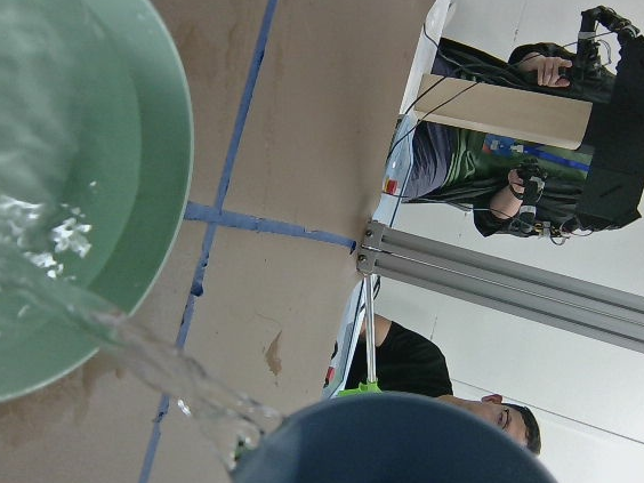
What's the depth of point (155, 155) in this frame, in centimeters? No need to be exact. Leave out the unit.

19

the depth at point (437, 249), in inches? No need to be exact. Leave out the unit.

25

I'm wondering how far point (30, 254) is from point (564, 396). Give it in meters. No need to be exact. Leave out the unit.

2.60

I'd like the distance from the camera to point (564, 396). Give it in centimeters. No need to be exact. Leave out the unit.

237

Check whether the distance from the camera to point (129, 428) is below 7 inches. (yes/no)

no

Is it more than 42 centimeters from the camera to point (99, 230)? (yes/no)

no

